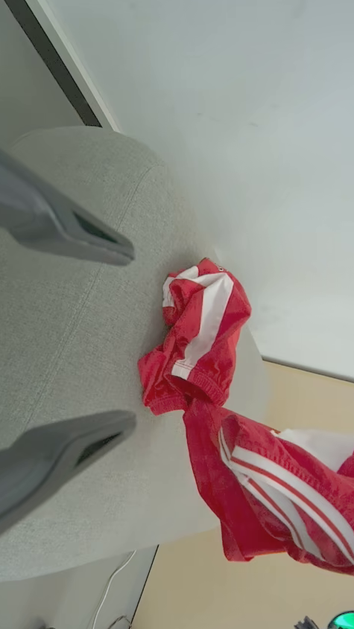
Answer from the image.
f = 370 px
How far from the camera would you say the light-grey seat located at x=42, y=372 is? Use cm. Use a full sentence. From the lens, the light-grey seat located at x=42, y=372 is about 35.4 centimeters away.
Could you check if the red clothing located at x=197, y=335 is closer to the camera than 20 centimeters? No
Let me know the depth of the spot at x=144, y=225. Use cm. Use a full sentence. From the look of it, the spot at x=144, y=225 is 42.9 centimeters from the camera.
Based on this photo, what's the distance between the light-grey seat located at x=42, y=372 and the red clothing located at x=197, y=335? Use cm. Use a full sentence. As the crow flies, the light-grey seat located at x=42, y=372 to the red clothing located at x=197, y=335 is 18.4 centimeters.
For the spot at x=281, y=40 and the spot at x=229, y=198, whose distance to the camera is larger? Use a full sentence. Looking at the spot at x=281, y=40 and the spot at x=229, y=198, the one further back is the spot at x=229, y=198.
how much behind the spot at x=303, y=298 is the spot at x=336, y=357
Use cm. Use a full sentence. Relative to the spot at x=303, y=298, the spot at x=336, y=357 is further back by 31.1 centimeters.
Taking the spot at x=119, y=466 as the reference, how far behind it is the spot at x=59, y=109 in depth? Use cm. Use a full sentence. Compared with the spot at x=119, y=466, the spot at x=59, y=109 is farther from the lens by 24.9 centimeters.
